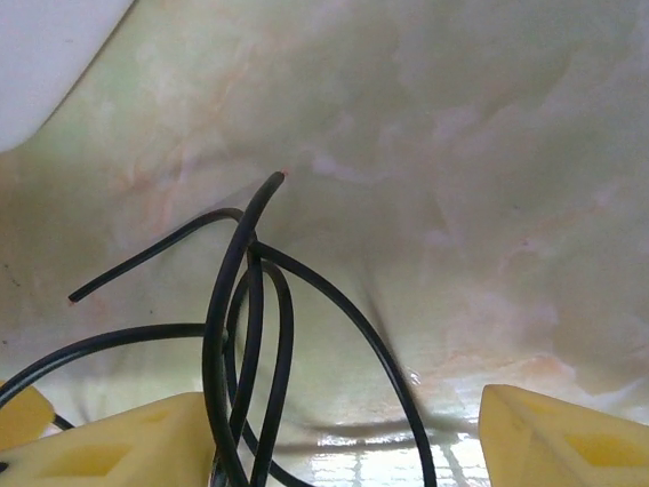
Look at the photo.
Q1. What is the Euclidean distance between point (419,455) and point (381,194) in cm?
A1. approx 7.1 cm

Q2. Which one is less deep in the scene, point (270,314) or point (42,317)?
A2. Point (270,314) is the nearer one.

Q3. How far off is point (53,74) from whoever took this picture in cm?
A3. 13.8 cm from the camera.

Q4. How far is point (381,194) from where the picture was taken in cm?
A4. Close to 11.6 cm.

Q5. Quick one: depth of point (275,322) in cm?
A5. About 13.6 cm.

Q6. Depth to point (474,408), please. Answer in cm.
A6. 11.4 cm.

